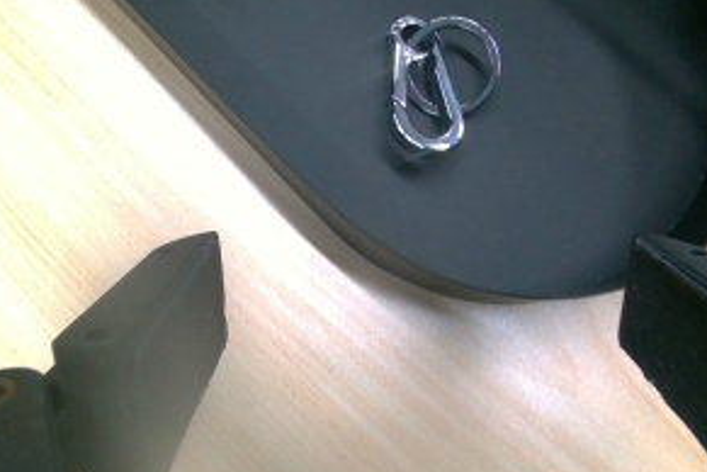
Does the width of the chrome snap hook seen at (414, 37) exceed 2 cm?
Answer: Yep.
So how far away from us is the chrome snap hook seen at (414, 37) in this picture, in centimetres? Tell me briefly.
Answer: 16.8 cm from the camera.
